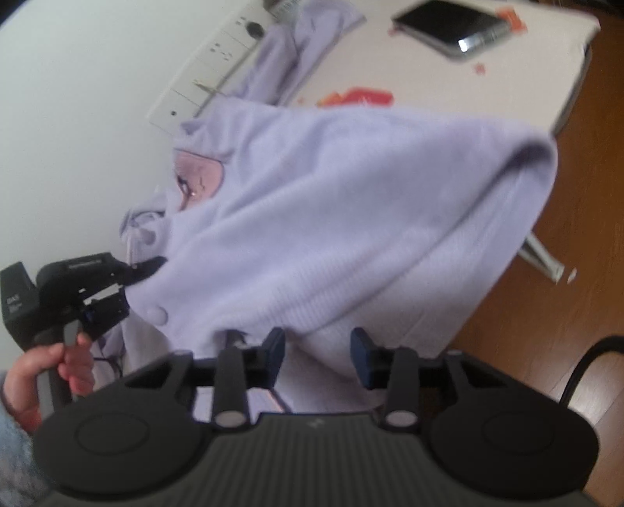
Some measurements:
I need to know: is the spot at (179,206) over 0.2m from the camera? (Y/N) Y
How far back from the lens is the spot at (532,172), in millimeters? 108mm
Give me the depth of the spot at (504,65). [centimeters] 14.8cm
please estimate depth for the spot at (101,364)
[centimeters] 42.6cm
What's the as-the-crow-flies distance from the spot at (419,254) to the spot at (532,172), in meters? 0.075m
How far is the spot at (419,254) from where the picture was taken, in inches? 5.2in
